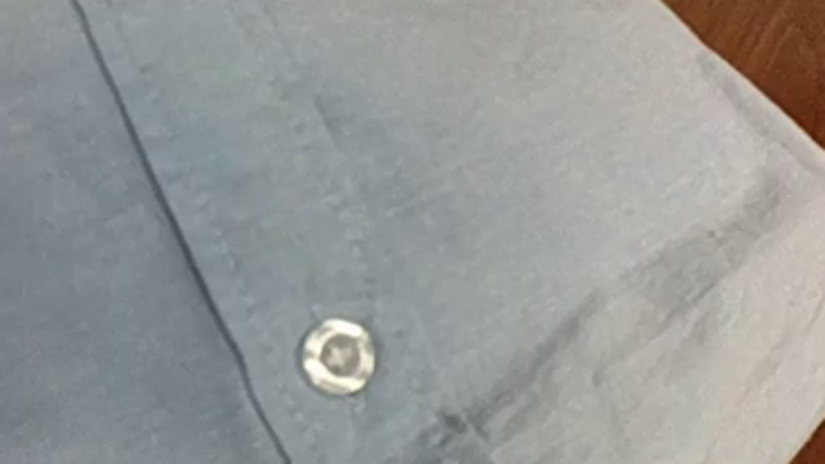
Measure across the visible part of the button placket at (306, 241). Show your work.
Actual span ≈ 3.0 cm
Edge pixels: (206, 293), (364, 212)
Span in pixels = √((364 - 206)² + (293 - 212)²) = 178 px
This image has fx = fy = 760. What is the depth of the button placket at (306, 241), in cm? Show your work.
Depth = focal length · actual span / span in pixels = 760 · 3.0 / 178 = 12.8 cm
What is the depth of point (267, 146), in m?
0.13
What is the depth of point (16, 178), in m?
0.12
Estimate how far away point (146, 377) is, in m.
0.11
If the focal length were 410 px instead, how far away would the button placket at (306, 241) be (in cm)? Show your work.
Depth = focal length · actual span / span in pixels = 410 · 3.0 / 178 = 6.9 cm
